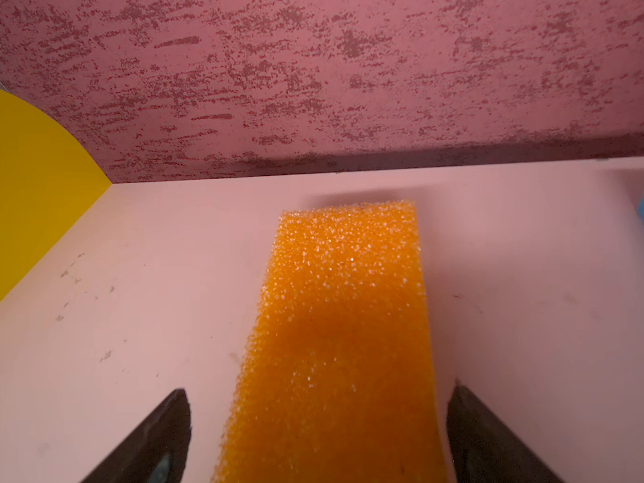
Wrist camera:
What's the distance from my viewpoint to the orange sponge at <336, 344>? 117 mm.
Of the two, the surface at <617, 441> and the surface at <437, 64>, which one is farther back? The surface at <437, 64>.
Does the surface at <280, 322> or the surface at <176, 80> sit farther from the camera? The surface at <176, 80>.
If I'm looking through this camera, how far away is the surface at <261, 217>? 204 mm.
how far is the surface at <617, 441> from the orange sponge at <336, 344> in real life 89 mm.
Can you measure the surface at <437, 64> to the surface at <280, 322>? 292 mm.
How far is the surface at <560, 75> from where the picture was taken? 292 mm.
